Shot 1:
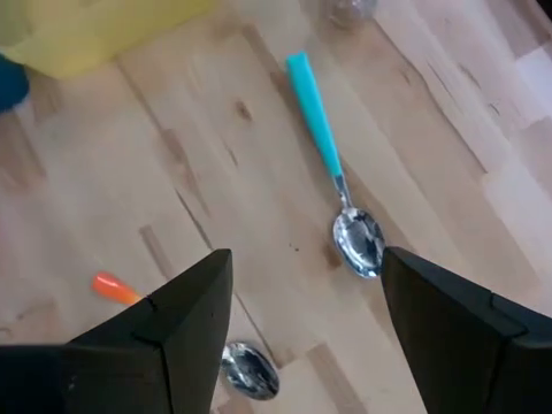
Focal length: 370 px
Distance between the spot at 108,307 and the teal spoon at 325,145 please about 22.1cm
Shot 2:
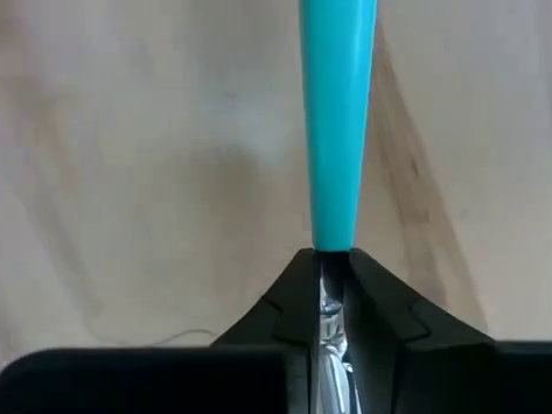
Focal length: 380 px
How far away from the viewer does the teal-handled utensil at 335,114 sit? about 8.2cm
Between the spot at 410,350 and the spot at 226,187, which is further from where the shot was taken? the spot at 226,187
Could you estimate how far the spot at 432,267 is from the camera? about 13.0cm
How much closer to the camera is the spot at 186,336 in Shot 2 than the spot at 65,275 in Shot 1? 16.2cm
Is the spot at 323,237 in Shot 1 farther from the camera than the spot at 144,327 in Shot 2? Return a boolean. true
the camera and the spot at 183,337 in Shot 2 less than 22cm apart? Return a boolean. true
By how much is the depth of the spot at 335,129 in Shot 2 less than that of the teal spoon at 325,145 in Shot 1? 22.2cm
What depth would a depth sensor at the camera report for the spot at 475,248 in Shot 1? about 30.3cm
